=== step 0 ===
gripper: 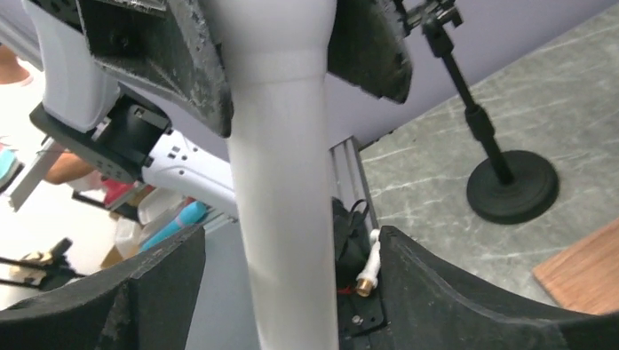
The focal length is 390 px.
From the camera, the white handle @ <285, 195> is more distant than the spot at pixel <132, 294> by 0.036 m.
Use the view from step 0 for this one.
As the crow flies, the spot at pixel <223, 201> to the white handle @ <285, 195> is 0.354 m.
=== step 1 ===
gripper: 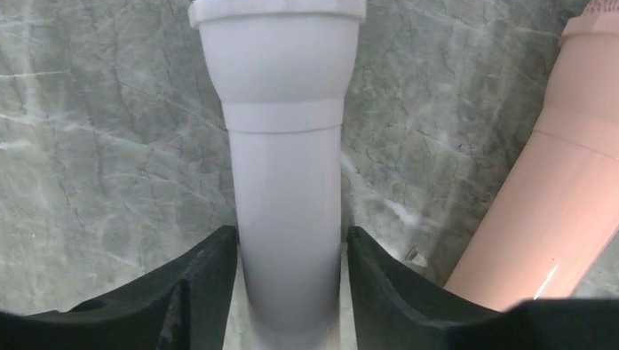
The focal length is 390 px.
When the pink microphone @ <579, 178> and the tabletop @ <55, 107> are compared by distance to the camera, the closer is the pink microphone.
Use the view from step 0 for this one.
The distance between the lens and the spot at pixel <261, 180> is 0.123 m.
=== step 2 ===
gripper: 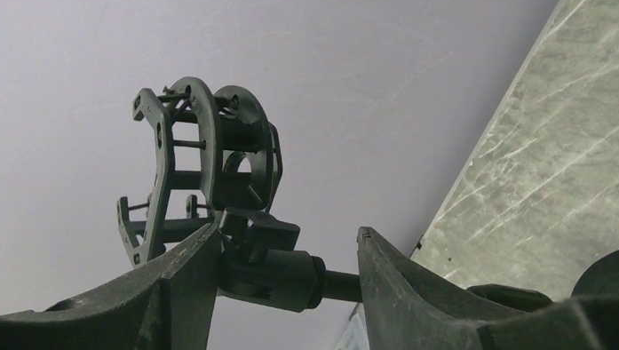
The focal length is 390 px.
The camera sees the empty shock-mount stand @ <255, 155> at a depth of 0.159 m.
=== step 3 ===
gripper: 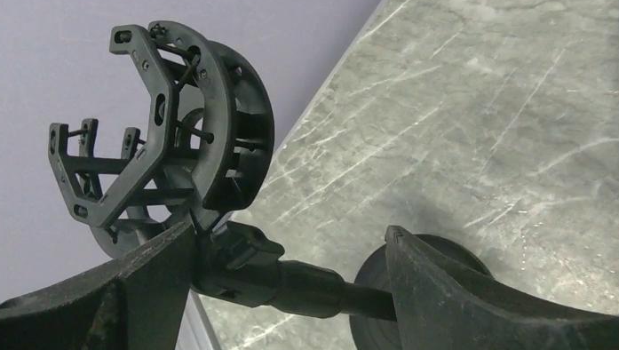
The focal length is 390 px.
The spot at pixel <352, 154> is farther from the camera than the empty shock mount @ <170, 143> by 0.228 m.
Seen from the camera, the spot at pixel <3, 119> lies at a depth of 0.318 m.
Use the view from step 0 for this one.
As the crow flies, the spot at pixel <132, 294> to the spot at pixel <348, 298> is 0.481 m.
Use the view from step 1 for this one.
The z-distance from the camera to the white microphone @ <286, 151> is 0.110 m.
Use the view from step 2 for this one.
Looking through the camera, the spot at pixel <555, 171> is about 0.327 m away.
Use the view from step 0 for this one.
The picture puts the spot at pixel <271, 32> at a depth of 0.106 m.
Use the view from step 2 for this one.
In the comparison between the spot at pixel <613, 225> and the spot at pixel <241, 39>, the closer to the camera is the spot at pixel <613, 225>.
